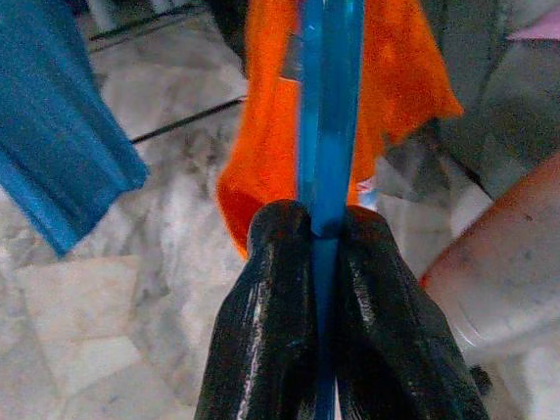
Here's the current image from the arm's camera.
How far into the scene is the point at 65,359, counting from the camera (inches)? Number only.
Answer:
34.1
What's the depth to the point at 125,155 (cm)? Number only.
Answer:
85.8
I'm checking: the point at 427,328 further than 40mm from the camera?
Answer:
yep
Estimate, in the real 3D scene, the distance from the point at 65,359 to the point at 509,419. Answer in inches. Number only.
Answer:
34.7
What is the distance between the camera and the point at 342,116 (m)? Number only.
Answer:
0.074
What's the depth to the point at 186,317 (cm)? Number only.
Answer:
88.2
